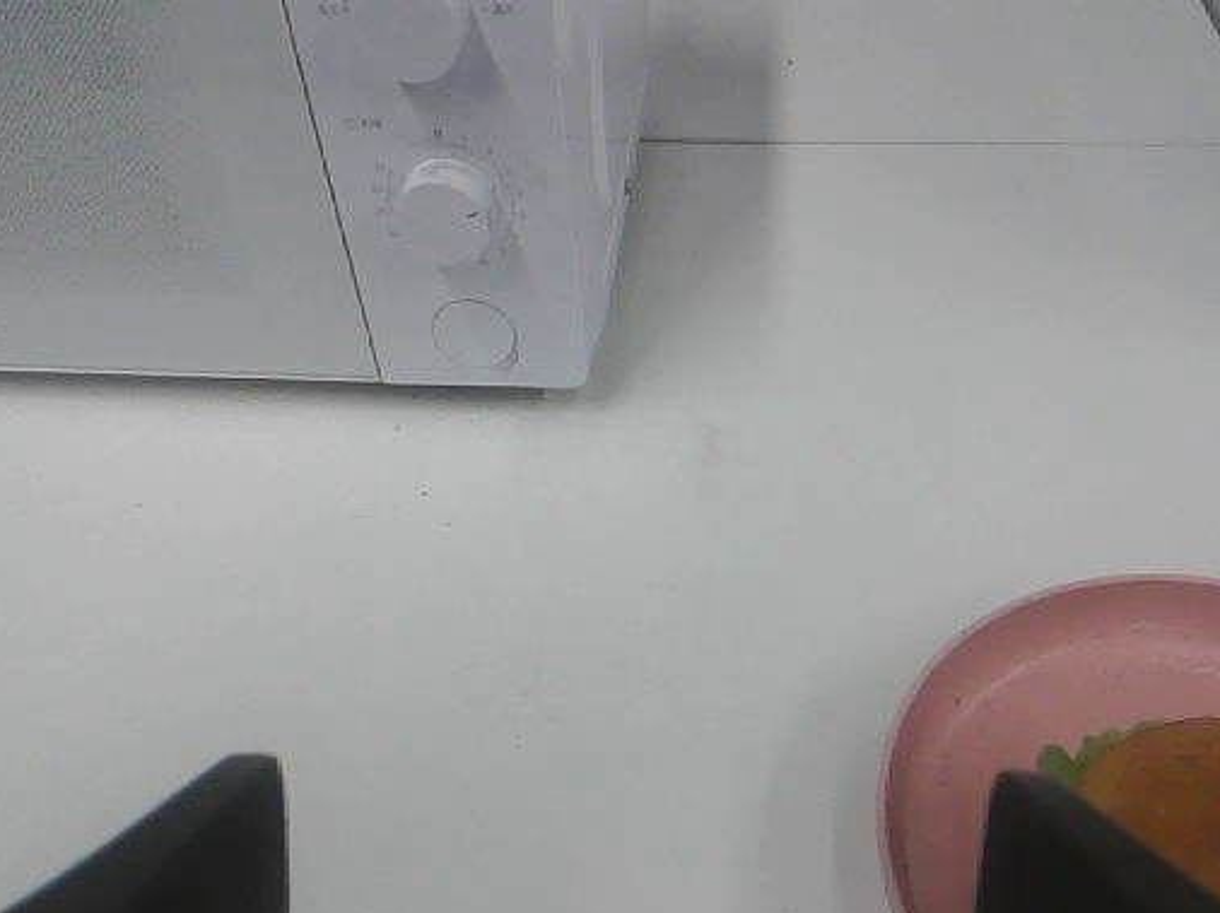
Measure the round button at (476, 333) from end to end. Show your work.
True size ≈ 3.3 cm
Edge pixels: (435, 333), (514, 333)
Size in pixels = 514 - 435 = 79 px
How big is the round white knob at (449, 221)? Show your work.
True size ≈ 3.8 cm
Edge pixels: (449, 160), (449, 266)
Size in pixels = 266 - 160 = 106 px
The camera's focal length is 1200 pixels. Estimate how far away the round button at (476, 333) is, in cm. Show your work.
Distance = focal length · true size / size in pixels = 1200 · 3.3 / 79 = 50.1 cm
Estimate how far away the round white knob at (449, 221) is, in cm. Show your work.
Distance = focal length · true size / size in pixels = 1200 · 3.8 / 106 = 43.0 cm
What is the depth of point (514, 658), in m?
0.438
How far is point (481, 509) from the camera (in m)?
0.492
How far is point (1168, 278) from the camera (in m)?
0.573
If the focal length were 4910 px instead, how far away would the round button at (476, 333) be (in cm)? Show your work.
Distance = focal length · true size / size in pixels = 4910 · 3.3 / 79 = 205.1 cm
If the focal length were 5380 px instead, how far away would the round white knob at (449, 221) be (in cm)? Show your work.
Distance = focal length · true size / size in pixels = 5380 · 3.8 / 106 = 192.9 cm
